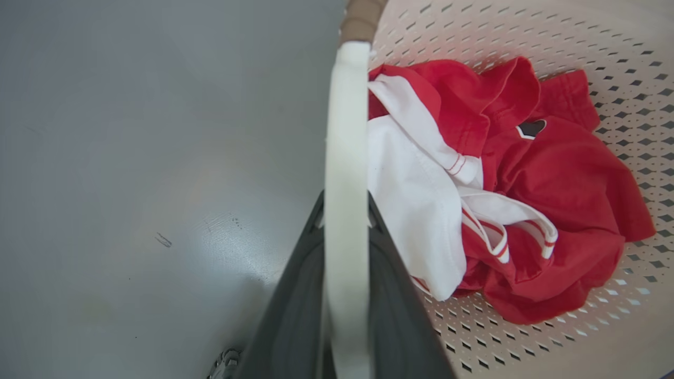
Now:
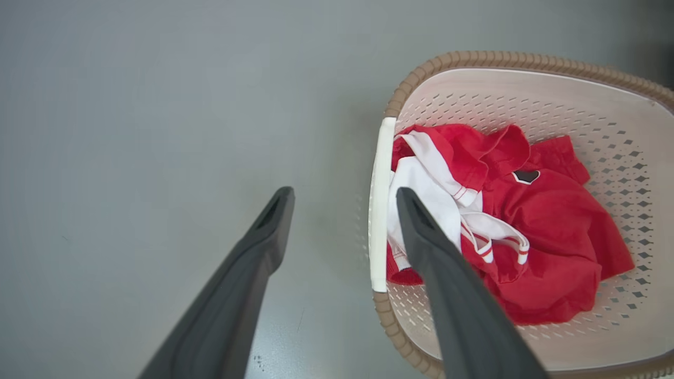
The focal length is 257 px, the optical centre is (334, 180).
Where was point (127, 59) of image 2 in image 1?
out of view
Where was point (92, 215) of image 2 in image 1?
out of view
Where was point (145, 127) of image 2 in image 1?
out of view
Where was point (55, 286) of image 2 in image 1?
out of view
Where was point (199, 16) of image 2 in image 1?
out of view
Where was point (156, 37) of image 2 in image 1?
out of view
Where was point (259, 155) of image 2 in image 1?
[148, 61]
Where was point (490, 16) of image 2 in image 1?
out of view
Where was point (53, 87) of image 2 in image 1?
out of view
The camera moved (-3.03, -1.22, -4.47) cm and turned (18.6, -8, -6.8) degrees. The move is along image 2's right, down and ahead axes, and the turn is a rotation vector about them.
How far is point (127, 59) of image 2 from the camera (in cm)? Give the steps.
Match in image 1: out of view, so can't triangulate
Depth by eye ≈ 30.3 cm
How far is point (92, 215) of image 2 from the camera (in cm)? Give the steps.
Match in image 1: out of view, so can't triangulate
Depth by eye ≈ 29.0 cm
